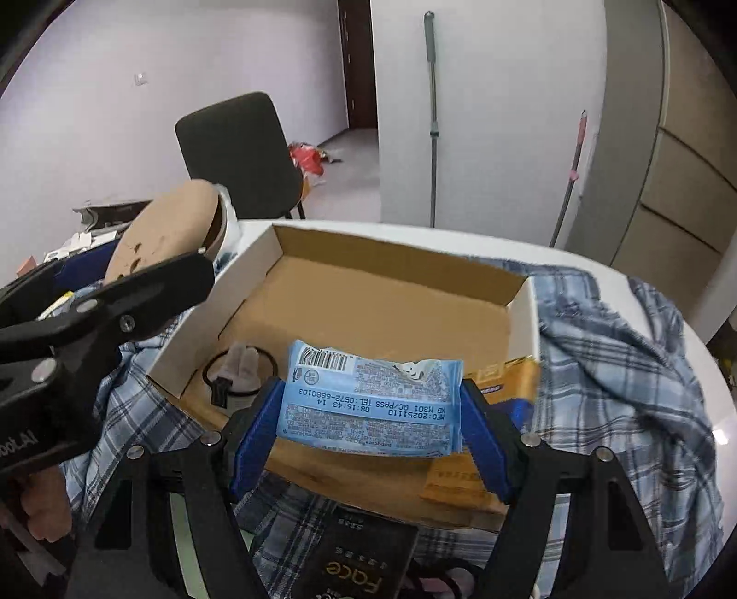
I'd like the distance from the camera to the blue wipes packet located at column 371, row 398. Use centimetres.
Measured from the camera, the blue wipes packet located at column 371, row 398 is 9.8 centimetres away.
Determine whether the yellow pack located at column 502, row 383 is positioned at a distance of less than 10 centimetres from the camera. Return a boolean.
False
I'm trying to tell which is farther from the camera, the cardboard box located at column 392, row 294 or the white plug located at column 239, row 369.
Between the white plug located at column 239, row 369 and the cardboard box located at column 392, row 294, the one that lies farther from the camera is the cardboard box.
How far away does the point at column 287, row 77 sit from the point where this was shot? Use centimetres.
From where the picture was taken, the point at column 287, row 77 is about 195.8 centimetres away.
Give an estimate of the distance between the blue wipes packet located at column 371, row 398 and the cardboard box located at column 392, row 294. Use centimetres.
The distance from the blue wipes packet located at column 371, row 398 to the cardboard box located at column 392, row 294 is 15.0 centimetres.
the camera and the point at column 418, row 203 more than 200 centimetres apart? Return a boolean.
False
